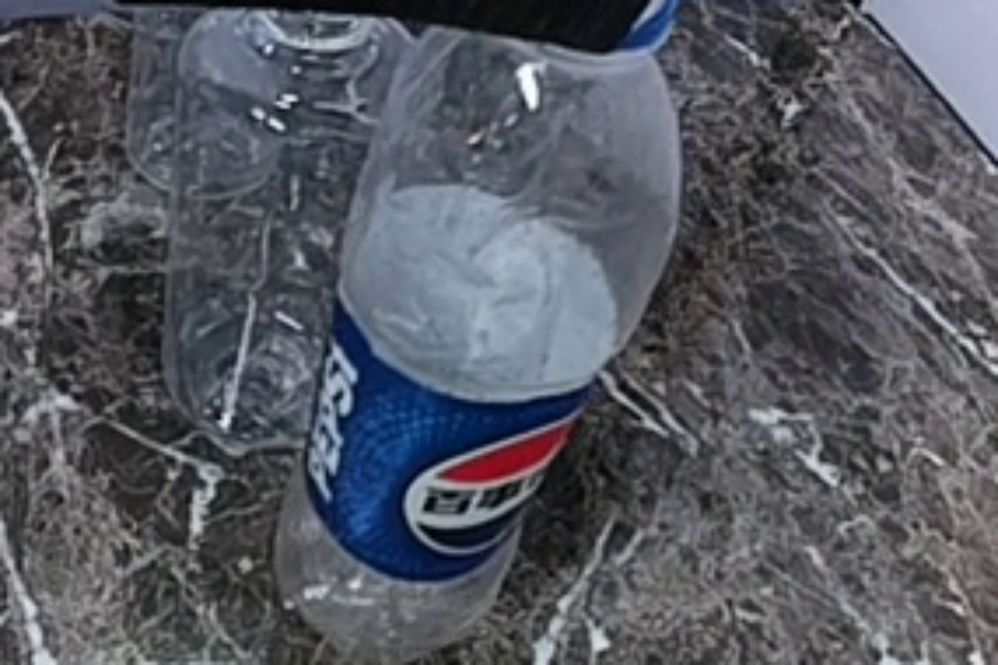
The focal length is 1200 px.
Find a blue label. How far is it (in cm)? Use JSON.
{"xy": [425, 474], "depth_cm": 25.2}
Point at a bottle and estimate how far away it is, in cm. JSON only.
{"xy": [520, 183], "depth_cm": 20.5}
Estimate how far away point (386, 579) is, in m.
0.290
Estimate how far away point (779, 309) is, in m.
0.498
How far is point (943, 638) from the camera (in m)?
0.397
